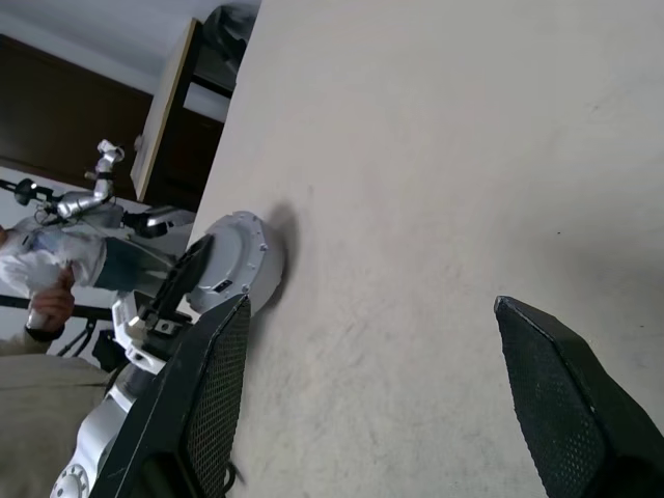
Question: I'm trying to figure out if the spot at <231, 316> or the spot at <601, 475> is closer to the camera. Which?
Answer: spot at <601, 475>

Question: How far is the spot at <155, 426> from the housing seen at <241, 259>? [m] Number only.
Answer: 0.260

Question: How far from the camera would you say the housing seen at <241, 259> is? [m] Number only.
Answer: 0.319

